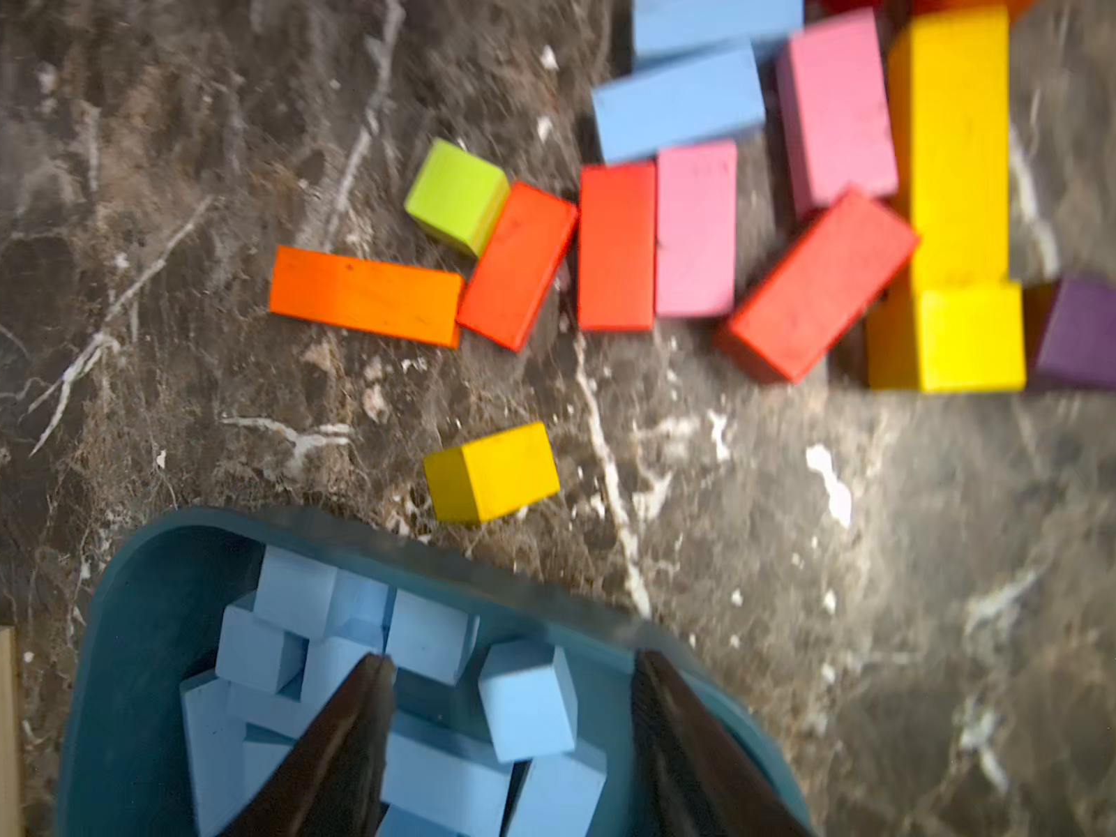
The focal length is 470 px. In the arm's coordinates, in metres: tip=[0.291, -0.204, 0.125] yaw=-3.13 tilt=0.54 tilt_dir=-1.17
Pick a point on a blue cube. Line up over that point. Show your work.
Blue cube: pixel (434, 632)
Going straight down, the gripper lands at: (560, 537)
Gap right in the picture ≈ -0.044 m
Gap up in the picture ≈ -0.028 m
Picture right, in the arm's axes = (cos(yaw), sin(yaw)) = (cos(-3.13), sin(-3.13)) = (-1.000, -0.012)
Picture up, in the arm's axes = (-sin(yaw), cos(yaw)) = (0.012, -1.000)
Move = gap right × picture right + gap up × picture up = -0.044 × (-1.000, -0.012) + (-0.028) × (0.012, -1.000) = (0.044, 0.029) m
Target = tip + move = (0.291, -0.204) + (0.044, 0.029) = (0.335, -0.175) m
Length of the move = √(0.044² + 0.029²) = 0.053 m
Lined up already (within 0.02 m)? 0.053 ≥ 0.02, so no
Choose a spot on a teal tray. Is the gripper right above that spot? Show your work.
Teal tray: pixel (187, 565)
Going straight down, the gripper lands at: (560, 537)
Gap right in the picture ≈ -0.151 m
Gap up in the picture ≈ -0.009 m
Picture right, in the arm's axes = (cos(yaw), sin(yaw)) = (cos(-3.13), sin(-3.13)) = (-1.000, -0.012)
Picture up, in the arm's axes = (-sin(yaw), cos(yaw)) = (0.012, -1.000)
Move = gap right × picture right + gap up × picture up = -0.151 × (-1.000, -0.012) + (-0.009) × (0.012, -1.000) = (0.151, 0.011) m
Target = tip + move = (0.291, -0.204) + (0.151, 0.011) = (0.442, -0.193) m
Length of the move = √(0.151² + 0.011²) = 0.151 m
Lined up (within 0.02 m)? 0.151 ≥ 0.02, so no
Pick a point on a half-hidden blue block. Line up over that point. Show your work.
Half-hidden blue block: pixel (690, 102)
Going straight down, the gripper lands at: (560, 537)
Gap right in the picture ≈ 0.053 m
Gap up in the picture ≈ 0.160 m
Picture right, in the arm's axes = (cos(yaw), sin(yaw)) = (cos(-3.13), sin(-3.13)) = (-1.000, -0.012)
Picture up, in the arm's axes = (-sin(yaw), cos(yaw)) = (0.012, -1.000)
Move = gap right × picture right + gap up × picture up = 0.053 × (-1.000, -0.012) + 0.160 × (0.012, -1.000) = (-0.051, -0.161) m
Target = tip + move = (0.291, -0.204) + (-0.051, -0.161) = (0.240, -0.365) m
Length of the move = √((-0.051)² + (-0.161)²) = 0.169 m
Lined up already (within 0.02 m)? 0.169 ≥ 0.02, so no
